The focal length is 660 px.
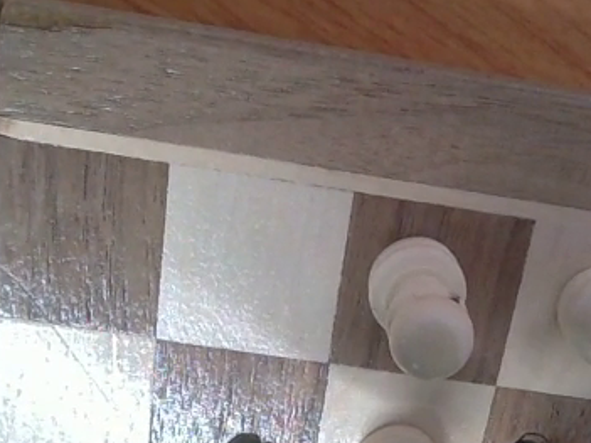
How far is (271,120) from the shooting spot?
0.345ft

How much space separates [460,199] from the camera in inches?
4.14

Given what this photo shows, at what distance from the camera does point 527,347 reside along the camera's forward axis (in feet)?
0.36

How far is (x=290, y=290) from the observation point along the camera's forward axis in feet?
0.37

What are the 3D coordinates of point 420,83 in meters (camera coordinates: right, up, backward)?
(0.019, 0.021, -0.102)

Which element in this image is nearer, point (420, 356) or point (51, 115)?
point (420, 356)

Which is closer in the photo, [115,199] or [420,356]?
[420,356]

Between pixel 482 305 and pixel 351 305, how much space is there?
0.02 metres

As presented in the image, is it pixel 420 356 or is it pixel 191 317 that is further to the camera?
pixel 191 317

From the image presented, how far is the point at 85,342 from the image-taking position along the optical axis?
0.12 meters

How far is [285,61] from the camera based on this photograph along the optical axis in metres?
0.10

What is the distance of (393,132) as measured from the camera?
104 mm

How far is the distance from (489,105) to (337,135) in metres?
0.02

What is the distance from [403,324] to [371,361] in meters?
0.03

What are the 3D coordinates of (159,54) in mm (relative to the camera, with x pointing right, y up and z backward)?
(-20, 25, -105)

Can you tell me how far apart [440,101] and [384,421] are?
0.06 metres

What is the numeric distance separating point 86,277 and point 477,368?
0.224 ft

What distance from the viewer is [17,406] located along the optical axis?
122 mm

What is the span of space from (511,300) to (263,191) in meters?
0.04

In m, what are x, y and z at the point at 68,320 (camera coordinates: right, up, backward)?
(-0.038, -0.017, -0.117)

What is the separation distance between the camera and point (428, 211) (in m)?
0.11
